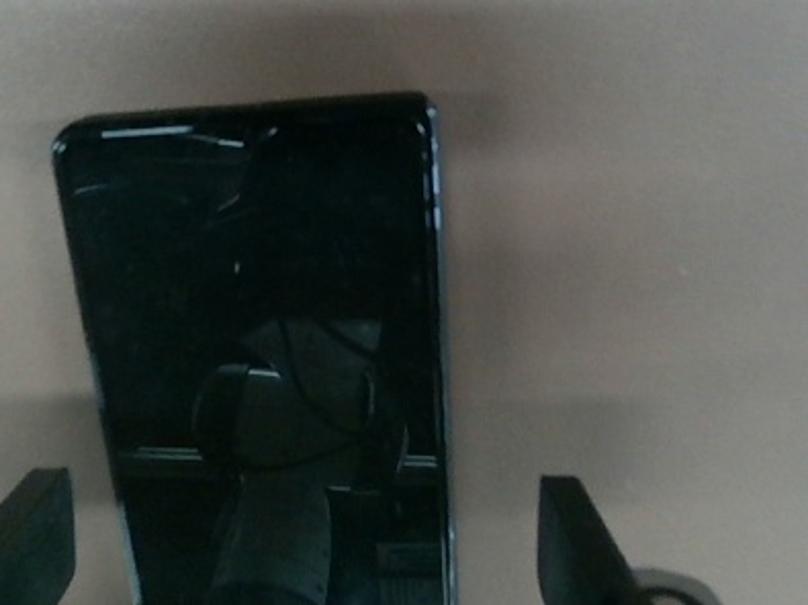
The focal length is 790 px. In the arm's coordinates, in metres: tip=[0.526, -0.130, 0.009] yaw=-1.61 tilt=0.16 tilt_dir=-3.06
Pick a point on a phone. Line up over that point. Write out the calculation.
Phone: at (258, 244)
Where the gripper would land: (313, 493)
Error right in the picture ≈ -0.008 m
Error up in the picture ≈ 0.054 m
Picture right, in the arm's axes = (cos(yaw), sin(yaw)) = (cos(-1.61), sin(-1.61)) = (-0.039, -0.999)
Picture up, in the arm's axes = (-sin(yaw), cos(yaw)) = (0.999, -0.039)
Move = error right × picture right + error up × picture up = -0.008 × (-0.039, -0.999) + 0.054 × (0.999, -0.039) = (0.054, 0.006) m
Target = tip + move = (0.526, -0.130) + (0.054, 0.006) = (0.580, -0.124) m
Distance to move = √(0.054² + 0.006²) = 0.054 m
Already lined up (within 0.02 m)? 0.054 ≥ 0.02, so no
